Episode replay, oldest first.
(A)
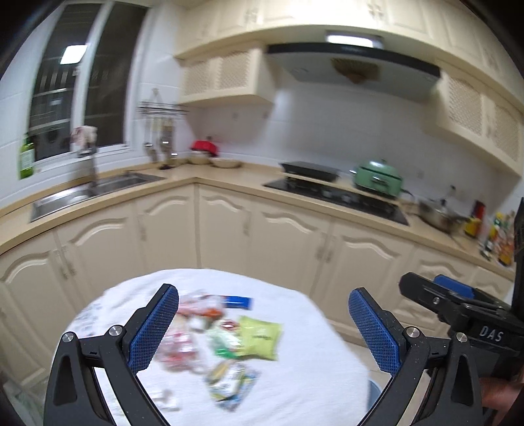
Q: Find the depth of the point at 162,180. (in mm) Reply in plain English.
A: The depth of the point at 162,180 is 1034 mm.
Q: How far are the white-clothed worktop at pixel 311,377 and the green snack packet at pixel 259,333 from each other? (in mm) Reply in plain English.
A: As the crow flies, the white-clothed worktop at pixel 311,377 to the green snack packet at pixel 259,333 is 126 mm.
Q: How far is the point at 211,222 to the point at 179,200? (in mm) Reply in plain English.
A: The actual distance between the point at 211,222 and the point at 179,200 is close to 279 mm.
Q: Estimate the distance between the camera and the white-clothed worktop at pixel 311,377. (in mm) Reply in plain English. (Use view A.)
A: Relative to the camera, the white-clothed worktop at pixel 311,377 sits at a depth of 265 mm.
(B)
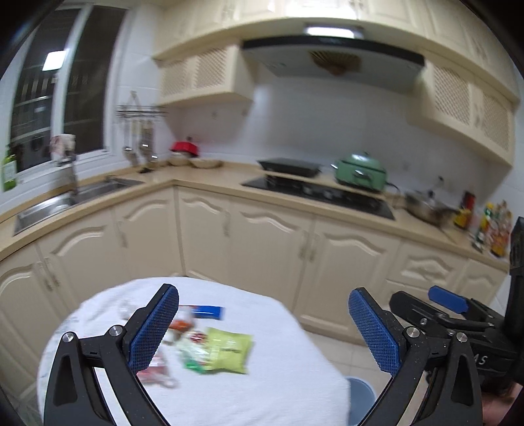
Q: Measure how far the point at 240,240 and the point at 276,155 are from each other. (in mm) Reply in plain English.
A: Between the point at 240,240 and the point at 276,155, the distance is 689 mm.
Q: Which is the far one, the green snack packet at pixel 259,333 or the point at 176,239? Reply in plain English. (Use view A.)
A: Looking at the green snack packet at pixel 259,333 and the point at 176,239, the one further back is the point at 176,239.
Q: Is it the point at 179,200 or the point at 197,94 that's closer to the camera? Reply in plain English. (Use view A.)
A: Between the point at 179,200 and the point at 197,94, the one that comes first in depth is the point at 179,200.
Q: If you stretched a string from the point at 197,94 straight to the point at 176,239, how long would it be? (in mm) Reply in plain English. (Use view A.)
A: The 3D distance between the point at 197,94 and the point at 176,239 comes to 1133 mm.
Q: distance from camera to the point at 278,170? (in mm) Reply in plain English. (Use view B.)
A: The point at 278,170 has a depth from the camera of 1058 mm.
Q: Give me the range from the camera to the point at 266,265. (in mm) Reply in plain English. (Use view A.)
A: The point at 266,265 sits 1279 mm from the camera.
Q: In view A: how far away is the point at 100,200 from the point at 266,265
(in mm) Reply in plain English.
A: Taking depth into account, the point at 266,265 and the point at 100,200 are 985 mm apart.
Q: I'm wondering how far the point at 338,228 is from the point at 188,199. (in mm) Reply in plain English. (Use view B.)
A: The point at 188,199 and the point at 338,228 sit about 869 mm from each other.
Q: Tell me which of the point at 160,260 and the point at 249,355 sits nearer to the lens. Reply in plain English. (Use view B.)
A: Of the point at 160,260 and the point at 249,355, the one in front from the camera's view is the point at 249,355.
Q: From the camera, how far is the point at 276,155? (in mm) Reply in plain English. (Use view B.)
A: Looking through the camera, the point at 276,155 is about 1447 mm away.
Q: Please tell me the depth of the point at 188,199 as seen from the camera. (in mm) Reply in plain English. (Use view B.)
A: The point at 188,199 has a depth from the camera of 1207 mm.
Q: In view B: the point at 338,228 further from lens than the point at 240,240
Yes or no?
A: no
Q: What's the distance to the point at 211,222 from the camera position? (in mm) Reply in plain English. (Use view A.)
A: Seen from the camera, the point at 211,222 lies at a depth of 1345 mm.
